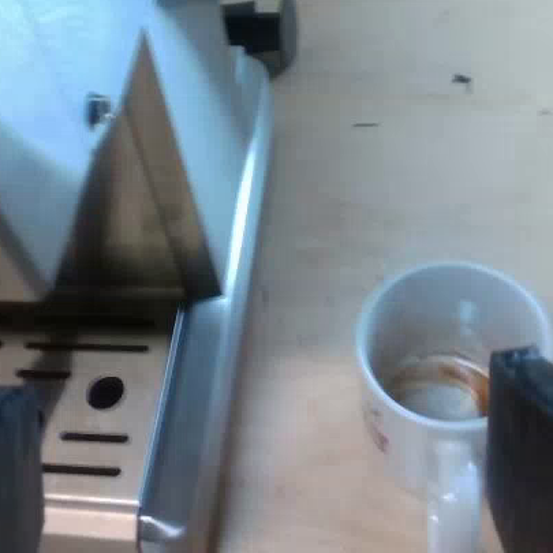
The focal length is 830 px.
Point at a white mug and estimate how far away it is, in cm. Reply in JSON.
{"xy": [436, 307], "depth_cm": 40.1}
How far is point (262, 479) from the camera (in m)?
0.430
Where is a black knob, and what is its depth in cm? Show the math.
Position in the image: (261, 26)
Opposite edges: (259, 11), (272, 77)
Size in pixels = √((272 − 259)² + (77 − 11)²) = 67 px
True size ≈ 4.6 cm
Distance from the camera = focal length × true size ÷ size in pixels = 830 × 4.6 ÷ 67 = 57.0 cm
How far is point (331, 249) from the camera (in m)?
0.505
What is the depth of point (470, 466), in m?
0.338
